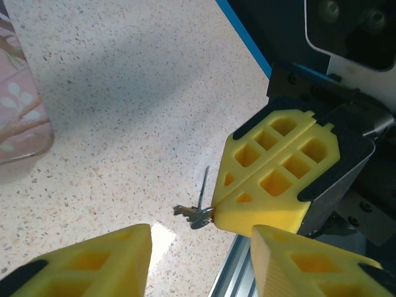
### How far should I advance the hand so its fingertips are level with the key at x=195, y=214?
1.6 cm.

